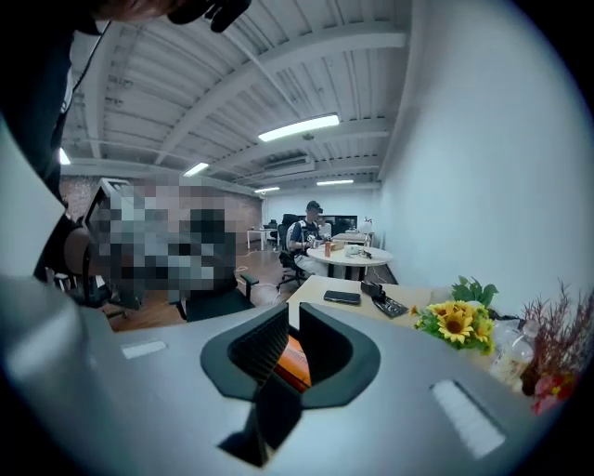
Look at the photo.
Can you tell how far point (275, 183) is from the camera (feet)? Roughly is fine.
18 feet.
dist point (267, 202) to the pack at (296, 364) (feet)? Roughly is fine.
19 feet.
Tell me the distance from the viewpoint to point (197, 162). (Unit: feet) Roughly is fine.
10 feet.
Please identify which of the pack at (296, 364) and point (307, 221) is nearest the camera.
The pack at (296, 364).
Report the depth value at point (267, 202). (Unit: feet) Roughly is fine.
19 feet.
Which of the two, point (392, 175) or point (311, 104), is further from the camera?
Point (392, 175).
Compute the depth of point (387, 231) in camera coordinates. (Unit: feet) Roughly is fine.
11 feet.
